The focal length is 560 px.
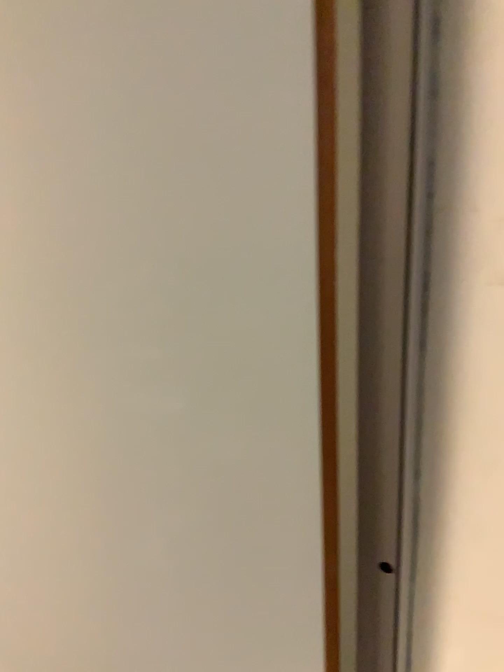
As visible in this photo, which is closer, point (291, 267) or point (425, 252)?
point (291, 267)

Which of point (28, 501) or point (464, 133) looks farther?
point (28, 501)

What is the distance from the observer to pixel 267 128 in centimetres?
41

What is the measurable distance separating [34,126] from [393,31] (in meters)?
0.29

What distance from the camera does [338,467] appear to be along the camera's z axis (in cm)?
90

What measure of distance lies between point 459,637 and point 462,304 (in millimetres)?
367

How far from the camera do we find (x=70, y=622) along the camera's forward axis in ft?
1.80

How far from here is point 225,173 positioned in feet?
1.38

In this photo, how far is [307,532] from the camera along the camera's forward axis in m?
0.52

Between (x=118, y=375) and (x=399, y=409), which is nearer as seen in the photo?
(x=118, y=375)

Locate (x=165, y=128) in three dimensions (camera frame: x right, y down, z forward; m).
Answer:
(-0.06, -0.15, 0.41)

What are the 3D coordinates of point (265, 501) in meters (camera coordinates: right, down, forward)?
(0.01, 0.16, 0.51)

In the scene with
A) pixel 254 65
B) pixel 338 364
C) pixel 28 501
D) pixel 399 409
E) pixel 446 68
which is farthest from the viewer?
pixel 338 364

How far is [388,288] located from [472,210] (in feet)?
0.47

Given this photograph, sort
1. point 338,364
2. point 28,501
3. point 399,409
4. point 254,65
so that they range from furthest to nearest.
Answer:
point 338,364
point 399,409
point 28,501
point 254,65

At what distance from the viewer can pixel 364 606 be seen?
0.66 meters

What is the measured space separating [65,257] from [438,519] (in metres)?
0.44

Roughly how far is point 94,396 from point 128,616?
24cm

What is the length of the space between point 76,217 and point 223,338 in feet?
0.49

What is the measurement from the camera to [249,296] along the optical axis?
1.49 ft

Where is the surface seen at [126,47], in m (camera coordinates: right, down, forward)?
(-0.09, -0.20, 0.39)

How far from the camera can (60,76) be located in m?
0.40

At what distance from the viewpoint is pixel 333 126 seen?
51 centimetres
